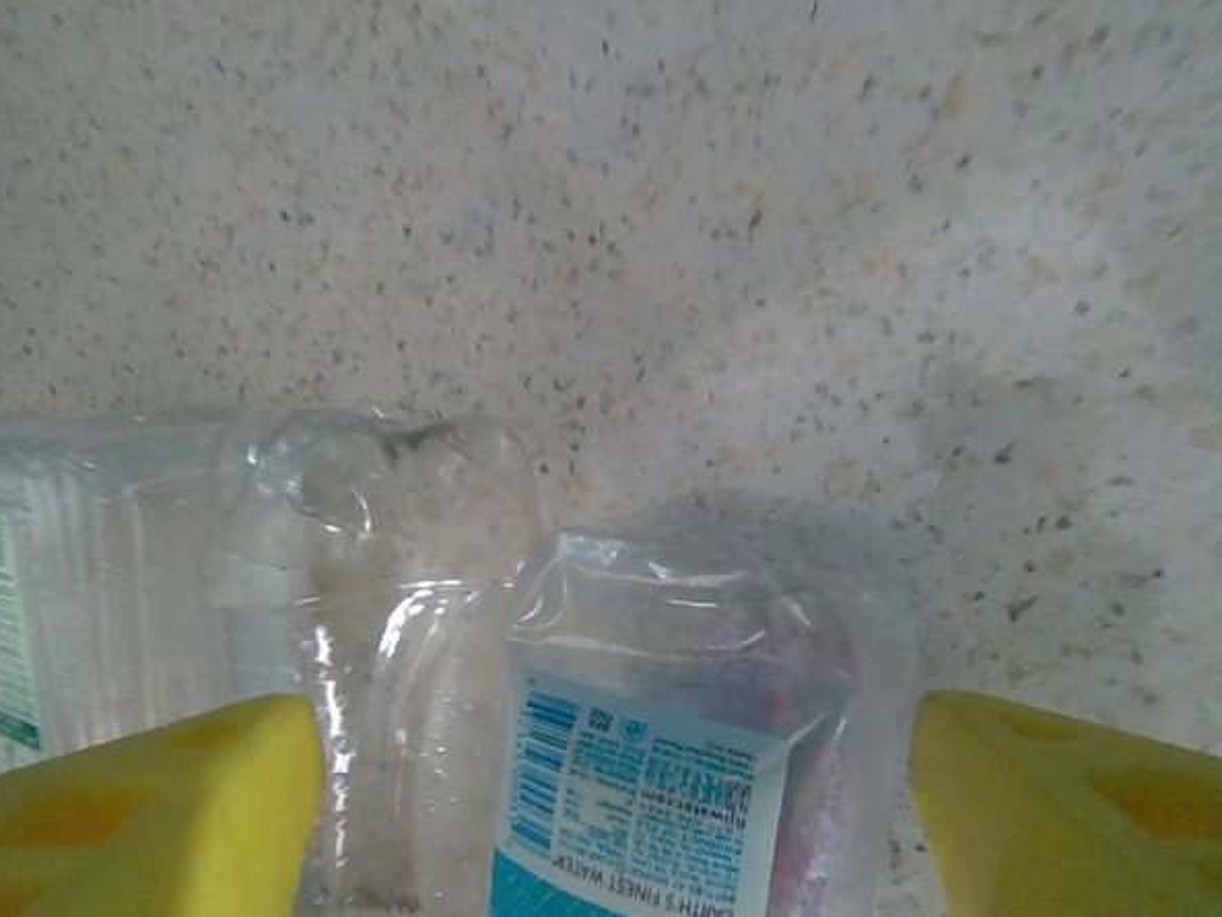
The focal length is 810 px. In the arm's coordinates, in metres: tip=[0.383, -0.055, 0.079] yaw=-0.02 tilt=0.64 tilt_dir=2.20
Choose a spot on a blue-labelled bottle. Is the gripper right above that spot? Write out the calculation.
Blue-labelled bottle: at (631, 775)
Going straight down, the gripper lands at: (664, 696)
Gap right in the image ≈ -0.005 m
Gap up in the image ≈ -0.010 m
Image right, in the arm's axes = (cos(yaw), sin(yaw)) = (cos(-0.02), sin(-0.02)) = (1.000, -0.020)
Image up, in the arm's axes = (-sin(yaw), cos(yaw)) = (0.020, 1.000)
Move = gap right × image right + gap up × image up = -0.005 × (1.000, -0.020) + (-0.010) × (0.020, 1.000) = (-0.005, -0.010) m
Goal = tip + move = (0.383, -0.055) + (-0.005, -0.010) = (0.378, -0.065) m
Length of the move = √((-0.005)² + (-0.010)²) = 0.011 m
Lined up (within 0.02 m)? 0.011 < 0.02, so yes
